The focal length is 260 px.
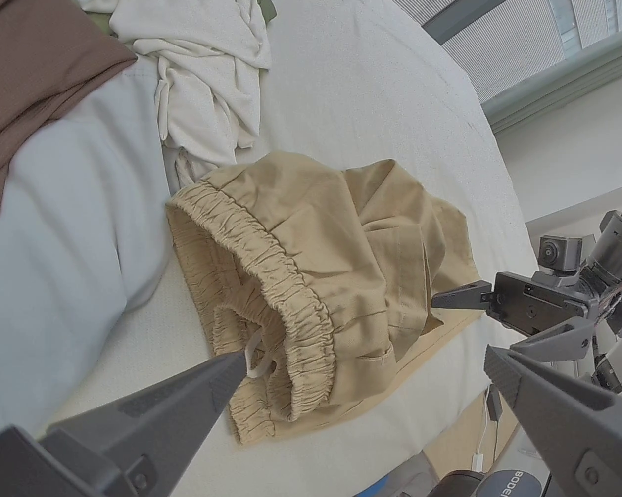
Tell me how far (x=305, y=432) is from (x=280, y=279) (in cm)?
15.3

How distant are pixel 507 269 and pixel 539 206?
4.919ft

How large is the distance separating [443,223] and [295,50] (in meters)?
0.366

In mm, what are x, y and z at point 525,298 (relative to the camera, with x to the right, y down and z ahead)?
(182, 48, 171)

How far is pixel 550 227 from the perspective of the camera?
1.660 m

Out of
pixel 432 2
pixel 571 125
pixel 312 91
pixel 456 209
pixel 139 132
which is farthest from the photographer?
pixel 571 125

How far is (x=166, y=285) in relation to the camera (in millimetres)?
180

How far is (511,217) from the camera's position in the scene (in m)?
0.749

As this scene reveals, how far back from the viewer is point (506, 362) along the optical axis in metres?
0.066

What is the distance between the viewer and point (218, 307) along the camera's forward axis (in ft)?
0.564

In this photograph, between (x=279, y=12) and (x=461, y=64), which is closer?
(x=279, y=12)

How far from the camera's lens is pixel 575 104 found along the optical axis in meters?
1.069

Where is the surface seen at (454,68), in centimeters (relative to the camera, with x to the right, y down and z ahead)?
(69.4, -90.4, 96.2)

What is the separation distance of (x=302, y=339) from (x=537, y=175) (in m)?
2.191

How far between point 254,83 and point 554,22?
1873mm

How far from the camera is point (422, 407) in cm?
28.3

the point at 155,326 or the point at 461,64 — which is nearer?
the point at 155,326

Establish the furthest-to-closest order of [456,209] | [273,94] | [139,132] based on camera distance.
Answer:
[456,209], [273,94], [139,132]

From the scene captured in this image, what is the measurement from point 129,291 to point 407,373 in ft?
0.956

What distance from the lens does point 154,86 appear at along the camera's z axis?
16.9 centimetres

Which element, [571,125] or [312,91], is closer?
[312,91]

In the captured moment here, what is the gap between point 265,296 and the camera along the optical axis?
142 millimetres

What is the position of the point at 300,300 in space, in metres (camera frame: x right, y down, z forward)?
(-0.006, 0.030, 0.149)
